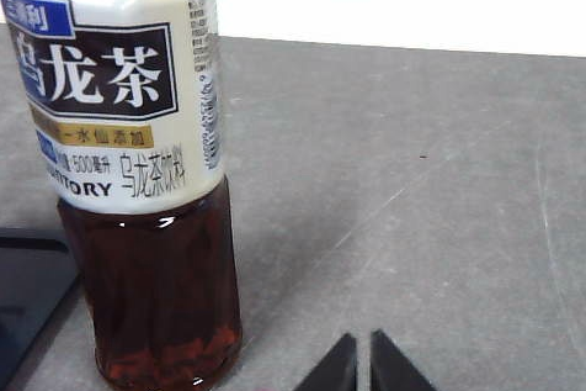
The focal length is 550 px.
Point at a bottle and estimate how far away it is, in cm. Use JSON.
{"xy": [108, 4], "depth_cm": 15.2}
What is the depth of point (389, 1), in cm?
65.9
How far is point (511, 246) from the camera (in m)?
0.36
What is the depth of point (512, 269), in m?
0.34
